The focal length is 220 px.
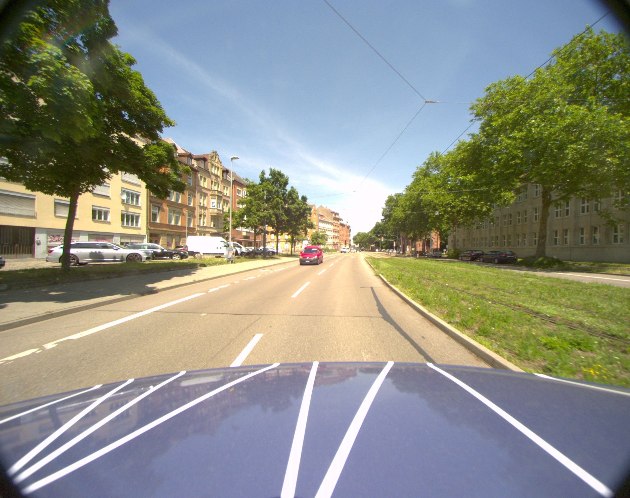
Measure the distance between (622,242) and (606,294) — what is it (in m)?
24.9

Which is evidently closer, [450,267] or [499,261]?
[450,267]

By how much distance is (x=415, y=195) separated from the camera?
3477 cm

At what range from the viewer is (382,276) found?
11.1 meters

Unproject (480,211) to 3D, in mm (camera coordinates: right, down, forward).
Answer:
(22204, -5413, 29879)

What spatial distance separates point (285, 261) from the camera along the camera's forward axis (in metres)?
23.9

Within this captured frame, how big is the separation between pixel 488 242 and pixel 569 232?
52.2 feet

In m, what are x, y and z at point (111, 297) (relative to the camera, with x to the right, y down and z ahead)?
(-6.45, 1.47, 6.97)

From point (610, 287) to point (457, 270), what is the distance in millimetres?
5655

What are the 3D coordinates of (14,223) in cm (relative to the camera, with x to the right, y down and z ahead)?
(-2429, -225, 1783)

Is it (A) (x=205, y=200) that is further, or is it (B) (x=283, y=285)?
(A) (x=205, y=200)

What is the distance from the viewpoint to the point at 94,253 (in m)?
13.3

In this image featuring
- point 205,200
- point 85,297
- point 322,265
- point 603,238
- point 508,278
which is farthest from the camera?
point 205,200

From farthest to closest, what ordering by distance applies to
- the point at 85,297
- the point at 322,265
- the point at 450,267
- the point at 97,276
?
the point at 322,265, the point at 450,267, the point at 97,276, the point at 85,297

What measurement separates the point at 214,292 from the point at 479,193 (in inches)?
835

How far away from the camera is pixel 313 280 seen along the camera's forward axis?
11179mm

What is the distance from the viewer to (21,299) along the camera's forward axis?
244 inches

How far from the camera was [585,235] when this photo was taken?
2490 centimetres

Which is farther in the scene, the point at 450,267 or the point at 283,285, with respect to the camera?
the point at 450,267

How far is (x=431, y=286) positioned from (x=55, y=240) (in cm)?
3089

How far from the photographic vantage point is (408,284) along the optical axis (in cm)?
854

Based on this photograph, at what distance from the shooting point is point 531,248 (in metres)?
31.8

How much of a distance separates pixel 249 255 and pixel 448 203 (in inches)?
1162
